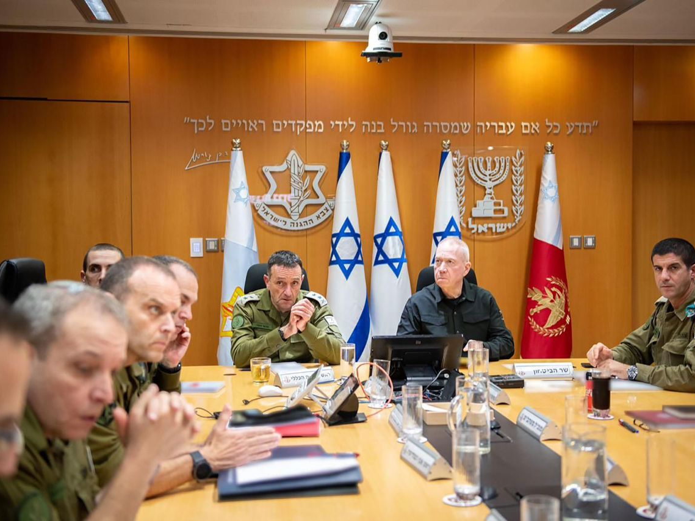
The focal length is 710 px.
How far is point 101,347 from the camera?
1.43m

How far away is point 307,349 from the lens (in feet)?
12.8

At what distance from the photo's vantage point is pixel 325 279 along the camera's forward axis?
595 cm

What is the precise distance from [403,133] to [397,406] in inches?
148

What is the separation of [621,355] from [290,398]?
1825 millimetres

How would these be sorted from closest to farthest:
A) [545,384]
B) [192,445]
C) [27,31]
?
[192,445], [545,384], [27,31]

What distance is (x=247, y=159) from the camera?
576 centimetres

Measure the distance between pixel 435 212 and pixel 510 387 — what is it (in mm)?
2870

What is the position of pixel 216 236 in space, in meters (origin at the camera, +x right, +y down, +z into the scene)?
(-1.06, -0.19, 5.76)

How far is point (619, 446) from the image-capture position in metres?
2.22

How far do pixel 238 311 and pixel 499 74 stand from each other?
3.32m

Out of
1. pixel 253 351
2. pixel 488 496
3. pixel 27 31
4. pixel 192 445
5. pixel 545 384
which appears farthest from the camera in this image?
pixel 27 31

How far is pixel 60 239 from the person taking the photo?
18.5 ft

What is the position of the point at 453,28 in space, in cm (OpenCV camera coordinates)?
(84, -184, 566)

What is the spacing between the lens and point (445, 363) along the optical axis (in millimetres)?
3130

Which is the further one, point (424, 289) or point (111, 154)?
point (111, 154)

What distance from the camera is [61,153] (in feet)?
18.4

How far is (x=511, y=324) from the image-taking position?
19.9 feet

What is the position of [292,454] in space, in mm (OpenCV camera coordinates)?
(-161, 568, 2093)

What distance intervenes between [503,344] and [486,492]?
2.21 m

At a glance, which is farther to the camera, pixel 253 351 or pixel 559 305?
pixel 559 305

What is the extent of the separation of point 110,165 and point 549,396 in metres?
4.04

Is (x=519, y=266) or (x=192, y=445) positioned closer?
(x=192, y=445)
